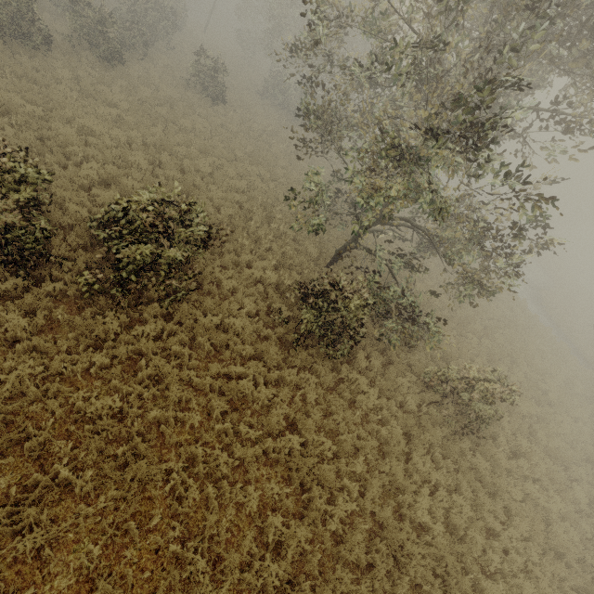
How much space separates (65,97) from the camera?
12.5 metres

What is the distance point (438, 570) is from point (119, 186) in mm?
14125

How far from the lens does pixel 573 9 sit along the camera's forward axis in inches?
201

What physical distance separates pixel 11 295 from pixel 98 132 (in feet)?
27.5

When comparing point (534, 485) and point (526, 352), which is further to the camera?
point (526, 352)

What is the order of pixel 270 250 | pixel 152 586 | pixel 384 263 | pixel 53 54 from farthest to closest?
pixel 53 54, pixel 270 250, pixel 384 263, pixel 152 586

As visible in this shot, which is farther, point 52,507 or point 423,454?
point 423,454

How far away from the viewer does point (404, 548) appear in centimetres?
669

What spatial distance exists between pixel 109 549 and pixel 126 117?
15.6 metres

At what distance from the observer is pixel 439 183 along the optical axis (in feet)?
25.4

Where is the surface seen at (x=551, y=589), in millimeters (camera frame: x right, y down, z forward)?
(6413, 7371, 7477)

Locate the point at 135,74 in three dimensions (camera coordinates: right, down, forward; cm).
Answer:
(-931, -1285, 1717)

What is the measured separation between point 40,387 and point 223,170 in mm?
11555

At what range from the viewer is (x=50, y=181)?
623 centimetres

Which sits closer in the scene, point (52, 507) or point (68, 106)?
point (52, 507)

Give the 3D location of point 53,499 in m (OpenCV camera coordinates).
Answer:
(-4.00, 3.33, 4.87)

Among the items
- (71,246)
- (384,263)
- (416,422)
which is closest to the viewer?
(71,246)

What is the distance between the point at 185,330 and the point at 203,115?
16.3m

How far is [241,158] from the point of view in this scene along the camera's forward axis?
17.1 m

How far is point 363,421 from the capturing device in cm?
900

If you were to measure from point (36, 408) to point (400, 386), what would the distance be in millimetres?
9906

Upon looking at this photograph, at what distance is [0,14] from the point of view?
11.8 meters

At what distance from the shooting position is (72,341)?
21.3 feet
